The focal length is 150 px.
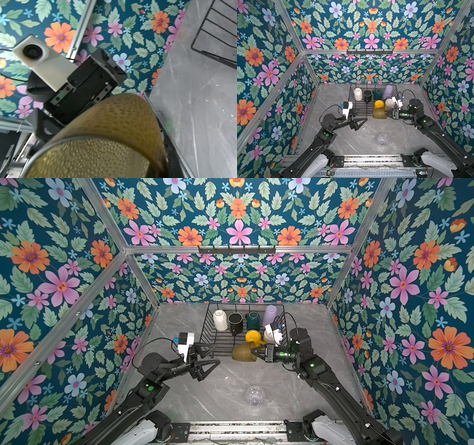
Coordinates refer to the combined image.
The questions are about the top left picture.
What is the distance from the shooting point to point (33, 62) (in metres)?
0.256

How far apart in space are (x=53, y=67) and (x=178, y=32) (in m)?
0.571

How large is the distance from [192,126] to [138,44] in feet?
1.561

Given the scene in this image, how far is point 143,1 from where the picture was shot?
676 mm

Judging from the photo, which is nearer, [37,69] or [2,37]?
[37,69]

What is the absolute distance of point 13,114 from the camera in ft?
2.690

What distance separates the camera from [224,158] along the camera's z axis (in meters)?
0.306

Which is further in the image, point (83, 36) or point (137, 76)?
point (137, 76)

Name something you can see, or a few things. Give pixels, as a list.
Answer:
- olive-brown tumbler (96, 159)

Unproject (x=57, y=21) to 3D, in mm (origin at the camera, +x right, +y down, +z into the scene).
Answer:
(-236, -263, 693)

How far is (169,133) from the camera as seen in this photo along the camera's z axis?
52.3cm

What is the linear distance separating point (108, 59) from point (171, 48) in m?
0.505

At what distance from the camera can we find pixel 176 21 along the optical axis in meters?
0.716

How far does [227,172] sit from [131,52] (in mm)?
606

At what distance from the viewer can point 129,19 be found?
70.5 cm

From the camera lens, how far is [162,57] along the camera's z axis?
0.784m

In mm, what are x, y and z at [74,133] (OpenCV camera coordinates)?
(-18, 18, 78)

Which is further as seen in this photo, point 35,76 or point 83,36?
point 83,36
